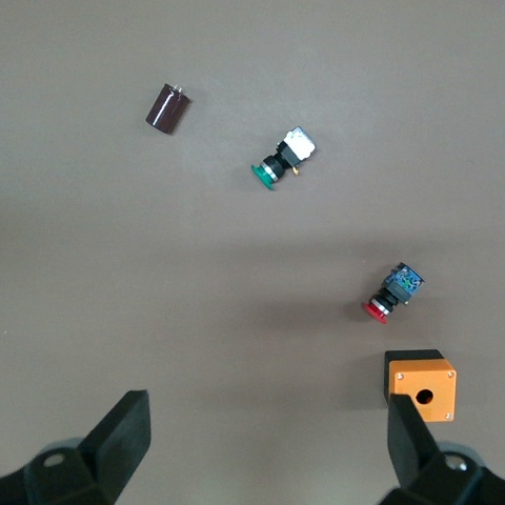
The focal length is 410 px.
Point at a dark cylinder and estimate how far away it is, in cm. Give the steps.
Location: (168, 108)
Opposite edges: (157, 128), (179, 89)
Apparent span = √((179 − 157)² + (128 − 89)²) = 45 px
Actual span ≈ 5.3 cm
Distance from the camera = focal length × actual span / apparent span = 410 × 5.3 / 45 = 48.3 cm
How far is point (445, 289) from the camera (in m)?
0.548
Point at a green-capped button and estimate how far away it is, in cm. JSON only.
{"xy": [282, 163], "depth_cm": 49.1}
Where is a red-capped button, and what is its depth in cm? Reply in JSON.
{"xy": [394, 295], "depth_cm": 52.0}
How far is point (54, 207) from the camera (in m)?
0.524
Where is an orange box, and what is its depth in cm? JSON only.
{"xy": [422, 385], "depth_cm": 50.6}
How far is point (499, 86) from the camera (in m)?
0.497
